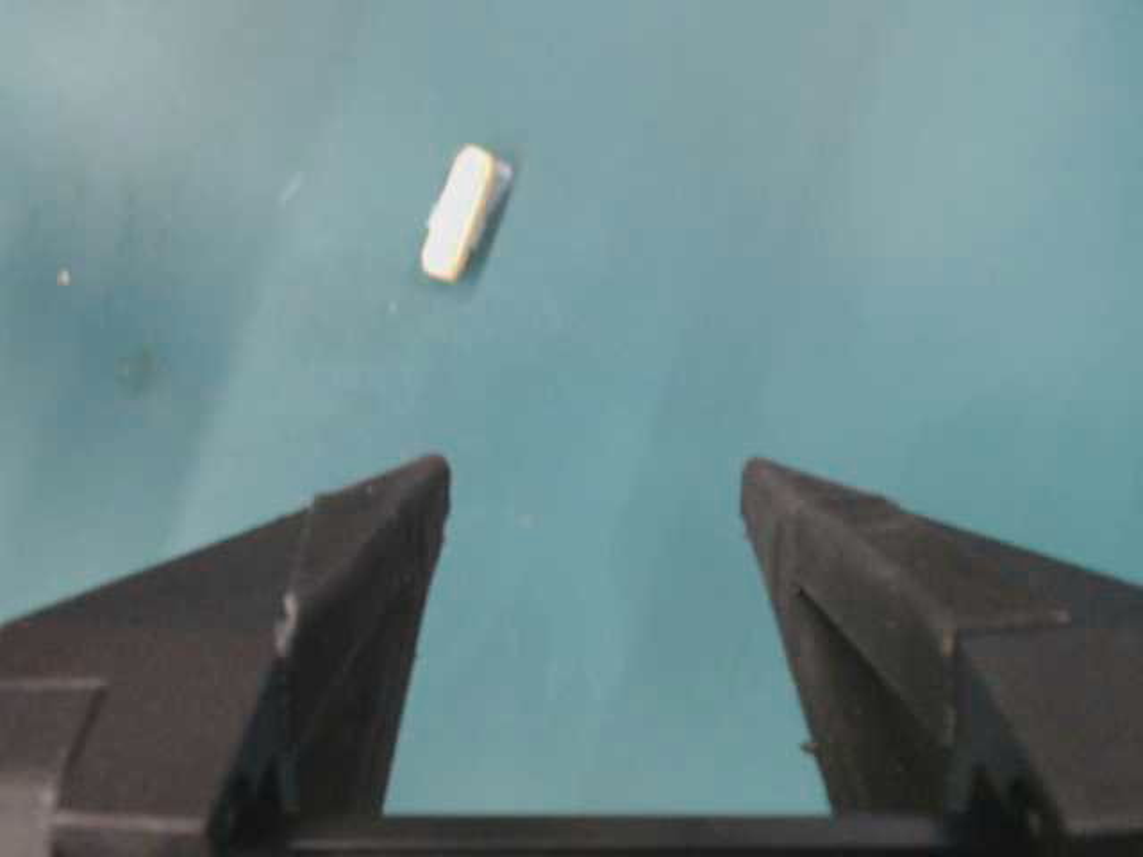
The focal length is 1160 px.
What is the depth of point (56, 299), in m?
0.207
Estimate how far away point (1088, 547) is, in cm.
21.7
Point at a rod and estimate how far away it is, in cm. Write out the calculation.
Position in the image: (458, 213)
Opposite edges: (439, 283), (492, 150)
Size in the image = √((492 - 439)² + (283 - 150)²) = 143 px
True size ≈ 2.5 cm
Distance from the camera = focal length × true size / size in the image = 1160 × 2.5 / 143 = 20.3 cm
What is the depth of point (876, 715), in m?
0.116
